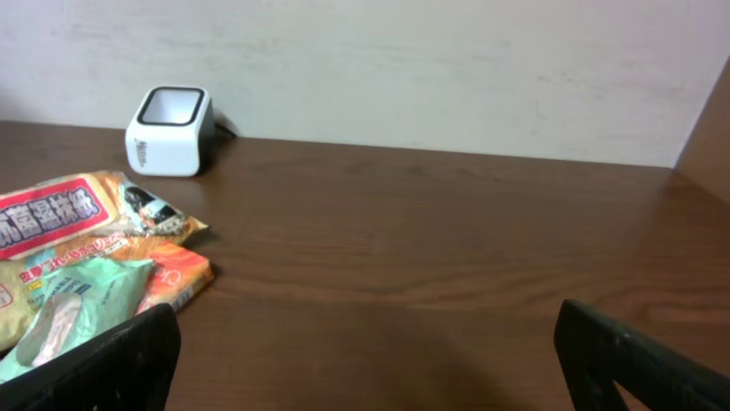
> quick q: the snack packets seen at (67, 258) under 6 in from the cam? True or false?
False
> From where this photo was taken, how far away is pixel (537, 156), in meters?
0.62 m
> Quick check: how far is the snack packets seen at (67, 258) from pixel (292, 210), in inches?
8 in
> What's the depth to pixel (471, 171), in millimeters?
552 mm
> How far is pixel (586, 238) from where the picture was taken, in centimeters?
42 cm
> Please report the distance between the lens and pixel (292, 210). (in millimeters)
427 mm
